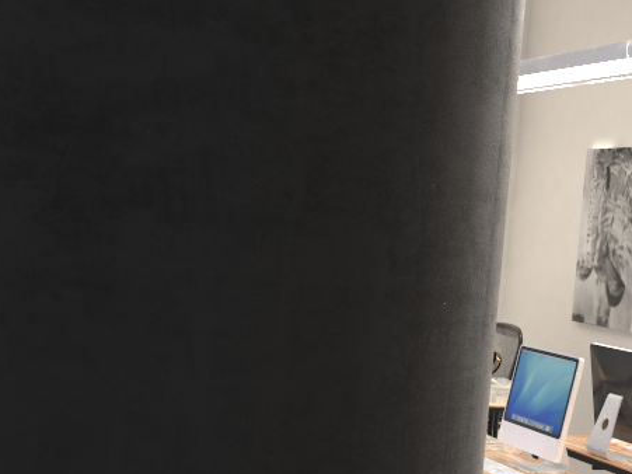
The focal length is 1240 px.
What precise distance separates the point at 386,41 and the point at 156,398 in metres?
0.28

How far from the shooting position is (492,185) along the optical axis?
95 cm

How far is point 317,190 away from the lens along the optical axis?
2.71 feet

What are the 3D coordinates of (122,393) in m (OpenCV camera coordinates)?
(-0.12, 0.10, 0.80)

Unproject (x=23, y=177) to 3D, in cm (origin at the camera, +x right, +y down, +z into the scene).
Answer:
(-18, -4, 82)

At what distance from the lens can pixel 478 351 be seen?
951 mm

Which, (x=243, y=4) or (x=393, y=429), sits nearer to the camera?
(x=243, y=4)

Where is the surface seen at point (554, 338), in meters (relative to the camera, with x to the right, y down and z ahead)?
(1.68, 0.72, 8.67)

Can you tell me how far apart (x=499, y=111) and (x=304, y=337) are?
25 cm

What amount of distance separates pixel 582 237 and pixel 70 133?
306 inches

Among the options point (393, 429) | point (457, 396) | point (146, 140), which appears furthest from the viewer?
point (457, 396)

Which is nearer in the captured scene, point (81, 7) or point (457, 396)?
point (81, 7)

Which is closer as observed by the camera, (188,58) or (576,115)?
(188,58)

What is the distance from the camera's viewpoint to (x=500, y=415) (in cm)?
795

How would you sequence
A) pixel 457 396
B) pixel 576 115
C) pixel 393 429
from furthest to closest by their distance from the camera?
pixel 576 115, pixel 457 396, pixel 393 429

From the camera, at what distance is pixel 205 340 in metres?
0.81

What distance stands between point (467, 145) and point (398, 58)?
9 centimetres

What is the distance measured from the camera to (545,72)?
19.3ft

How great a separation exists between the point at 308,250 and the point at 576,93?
811 centimetres

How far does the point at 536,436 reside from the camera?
4.89 meters

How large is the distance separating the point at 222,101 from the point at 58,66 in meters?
0.10

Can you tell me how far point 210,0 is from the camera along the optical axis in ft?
2.64

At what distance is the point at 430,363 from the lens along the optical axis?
2.92ft
